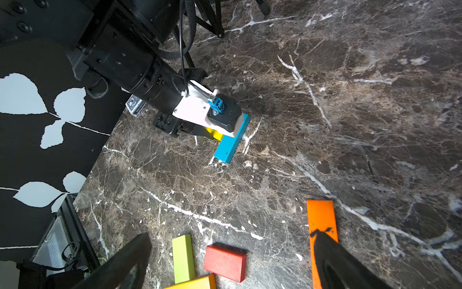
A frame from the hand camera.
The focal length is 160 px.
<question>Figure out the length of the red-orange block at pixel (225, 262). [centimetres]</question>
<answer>about 6.2 cm</answer>
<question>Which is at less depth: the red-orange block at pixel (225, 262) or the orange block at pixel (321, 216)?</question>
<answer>the orange block</answer>
